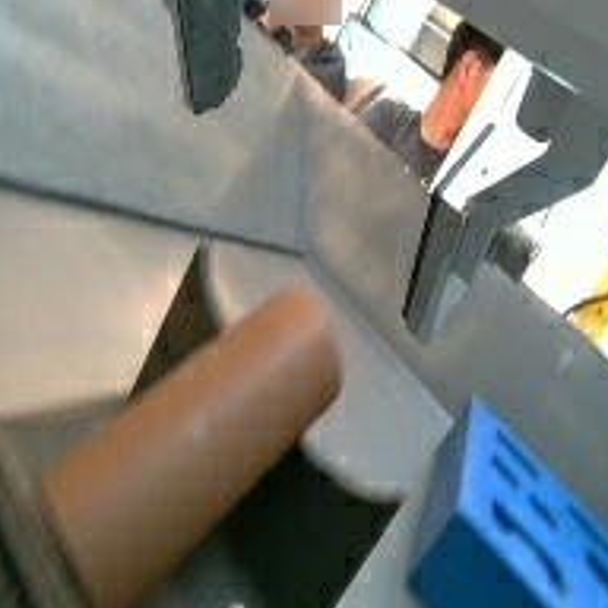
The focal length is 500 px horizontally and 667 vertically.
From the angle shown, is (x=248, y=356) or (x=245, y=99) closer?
(x=248, y=356)

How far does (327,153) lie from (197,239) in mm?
279

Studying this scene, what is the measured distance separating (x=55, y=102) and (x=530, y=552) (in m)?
0.380

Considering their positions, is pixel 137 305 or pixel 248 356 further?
pixel 137 305

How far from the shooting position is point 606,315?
0.591 m

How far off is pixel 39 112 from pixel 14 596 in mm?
254

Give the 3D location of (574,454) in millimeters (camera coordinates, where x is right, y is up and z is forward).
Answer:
(287, -119, 536)

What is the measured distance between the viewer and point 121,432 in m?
0.147

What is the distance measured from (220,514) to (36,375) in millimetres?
113

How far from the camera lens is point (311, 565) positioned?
0.197 metres

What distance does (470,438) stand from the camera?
1.262 ft

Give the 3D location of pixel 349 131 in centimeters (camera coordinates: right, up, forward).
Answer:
(6.2, 17.7, 67.1)

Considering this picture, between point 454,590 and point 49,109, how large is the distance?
346 mm

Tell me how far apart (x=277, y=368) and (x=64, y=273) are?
0.176 m

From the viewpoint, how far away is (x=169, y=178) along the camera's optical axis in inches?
17.07

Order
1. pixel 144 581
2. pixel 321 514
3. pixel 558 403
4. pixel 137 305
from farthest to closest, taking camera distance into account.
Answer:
pixel 558 403, pixel 137 305, pixel 321 514, pixel 144 581

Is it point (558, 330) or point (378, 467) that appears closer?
point (378, 467)

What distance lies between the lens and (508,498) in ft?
1.142

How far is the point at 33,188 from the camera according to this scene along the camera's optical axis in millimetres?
317

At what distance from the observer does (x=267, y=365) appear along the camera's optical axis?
0.548 feet

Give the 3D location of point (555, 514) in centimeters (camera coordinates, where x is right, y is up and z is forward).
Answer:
(19.5, -12.3, 39.4)

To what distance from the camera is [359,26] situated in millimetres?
2532

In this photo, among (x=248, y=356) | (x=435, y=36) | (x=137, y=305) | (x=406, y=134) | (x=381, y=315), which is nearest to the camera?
(x=248, y=356)
